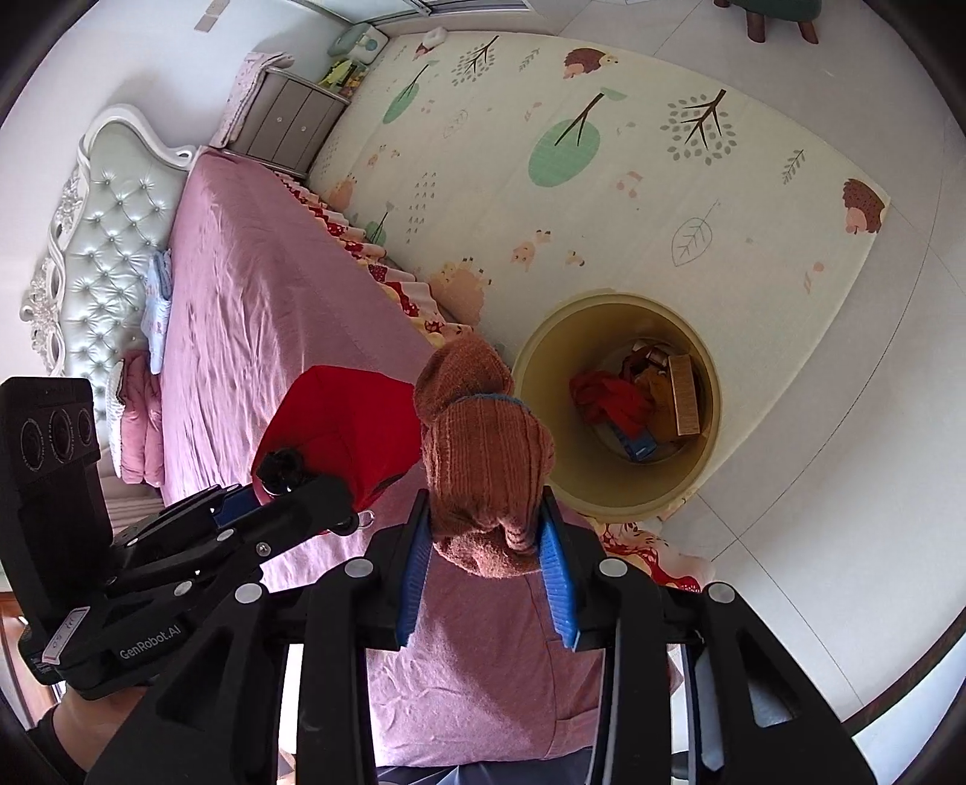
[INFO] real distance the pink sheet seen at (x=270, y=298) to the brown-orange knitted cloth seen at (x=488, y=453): 19.4 inches
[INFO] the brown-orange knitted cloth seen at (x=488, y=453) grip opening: 1.6 inches
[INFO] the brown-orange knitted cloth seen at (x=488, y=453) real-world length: 3.4 inches
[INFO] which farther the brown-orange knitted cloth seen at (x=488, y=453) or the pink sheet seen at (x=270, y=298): the pink sheet
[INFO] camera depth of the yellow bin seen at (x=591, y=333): 22.3 inches
